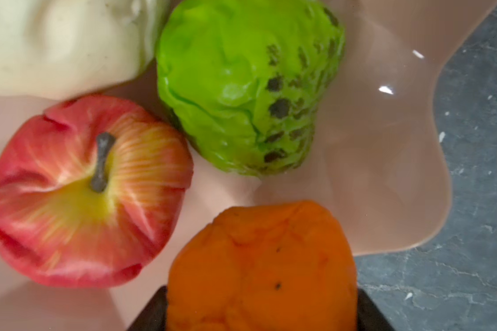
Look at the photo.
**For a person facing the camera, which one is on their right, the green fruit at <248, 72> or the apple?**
the apple

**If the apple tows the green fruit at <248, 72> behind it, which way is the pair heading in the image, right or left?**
left

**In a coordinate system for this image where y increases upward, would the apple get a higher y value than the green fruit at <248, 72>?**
no

